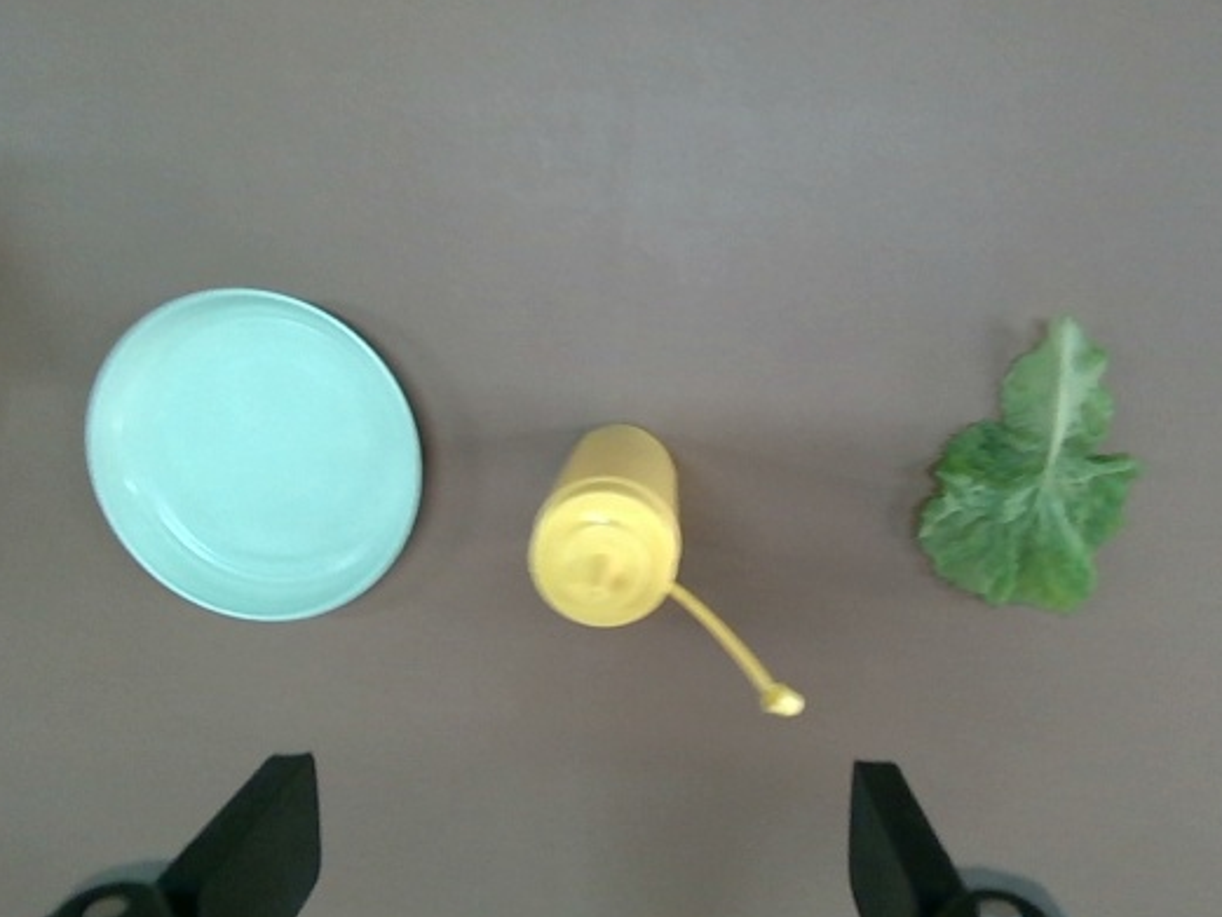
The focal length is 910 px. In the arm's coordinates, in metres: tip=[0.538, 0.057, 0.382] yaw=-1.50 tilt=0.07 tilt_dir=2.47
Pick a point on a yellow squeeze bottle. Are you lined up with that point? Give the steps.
Yellow squeeze bottle: pixel (603, 554)
Going straight down, the gripper lands at: (649, 498)
Gap right in the picture ≈ -0.018 m
Gap up in the picture ≈ -0.019 m
Picture right, in the arm's axes = (cos(yaw), sin(yaw)) = (cos(-1.50), sin(-1.50)) = (0.071, -0.997)
Picture up, in the arm's axes = (-sin(yaw), cos(yaw)) = (0.997, 0.071)
Move = gap right × picture right + gap up × picture up = -0.018 × (0.071, -0.997) + (-0.019) × (0.997, 0.071) = (-0.020, 0.017) m
Target = tip + move = (0.538, 0.057) + (-0.020, 0.017) = (0.518, 0.074) m
Length of the move = √((-0.020)² + 0.017²) = 0.026 m
Lined up (within 0.02 m)? 0.026 ≥ 0.02, so no
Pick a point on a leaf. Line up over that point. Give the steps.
Leaf: pixel (1026, 507)
Going straight down, the gripper lands at: (649, 498)
Gap right in the picture ≈ 0.212 m
Gap up in the picture ≈ -0.036 m
Picture right, in the arm's axes = (cos(yaw), sin(yaw)) = (cos(-1.50), sin(-1.50)) = (0.071, -0.997)
Picture up, in the arm's axes = (-sin(yaw), cos(yaw)) = (0.997, 0.071)
Move = gap right × picture right + gap up × picture up = 0.212 × (0.071, -0.997) + (-0.036) × (0.997, 0.071) = (-0.021, -0.214) m
Target = tip + move = (0.538, 0.057) + (-0.021, -0.214) = (0.517, -0.157) m
Length of the move = √((-0.021)² + (-0.214)²) = 0.215 m
Lined up before the move (within 0.02 m)? 0.215 ≥ 0.02, so no
